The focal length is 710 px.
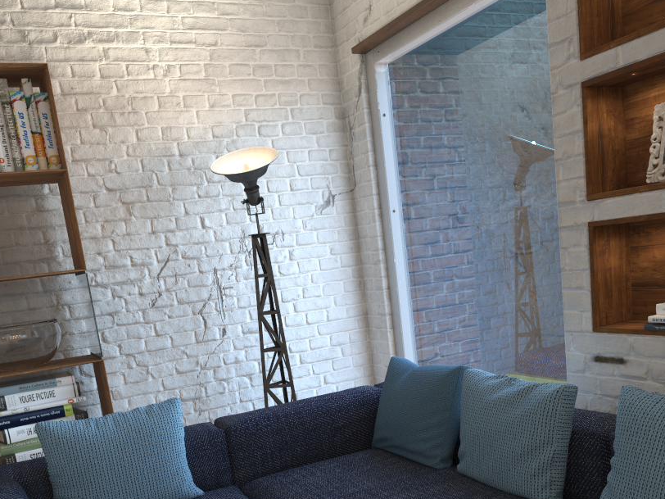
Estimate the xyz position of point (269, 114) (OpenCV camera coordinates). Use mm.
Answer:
(-341, -705, 4094)

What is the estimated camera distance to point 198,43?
3.95 m

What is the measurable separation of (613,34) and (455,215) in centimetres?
123

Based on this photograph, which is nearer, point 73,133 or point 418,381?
point 418,381

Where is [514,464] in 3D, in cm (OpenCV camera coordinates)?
(59, 68, 221)

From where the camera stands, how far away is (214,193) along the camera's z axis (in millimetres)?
3925

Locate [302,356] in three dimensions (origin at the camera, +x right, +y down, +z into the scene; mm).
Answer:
(-173, 610, 4084)

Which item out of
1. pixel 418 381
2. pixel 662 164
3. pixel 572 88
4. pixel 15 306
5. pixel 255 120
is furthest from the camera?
pixel 255 120

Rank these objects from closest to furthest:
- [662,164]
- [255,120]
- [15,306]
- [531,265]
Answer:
1. [662,164]
2. [531,265]
3. [15,306]
4. [255,120]

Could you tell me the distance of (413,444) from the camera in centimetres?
271

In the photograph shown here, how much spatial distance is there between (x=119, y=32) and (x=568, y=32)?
2.23 meters

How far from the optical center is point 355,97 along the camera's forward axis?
415cm

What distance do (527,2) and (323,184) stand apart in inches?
60.2

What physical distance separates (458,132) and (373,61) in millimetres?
762

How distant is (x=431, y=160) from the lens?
3728mm

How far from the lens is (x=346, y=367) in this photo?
420 cm

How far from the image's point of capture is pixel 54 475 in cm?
244

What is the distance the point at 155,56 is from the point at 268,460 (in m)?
2.14

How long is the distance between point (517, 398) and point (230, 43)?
2.57m

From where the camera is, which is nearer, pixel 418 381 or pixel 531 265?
pixel 418 381

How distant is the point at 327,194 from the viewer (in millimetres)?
4216

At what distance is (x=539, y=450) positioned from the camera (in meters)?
2.16

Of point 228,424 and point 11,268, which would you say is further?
point 11,268
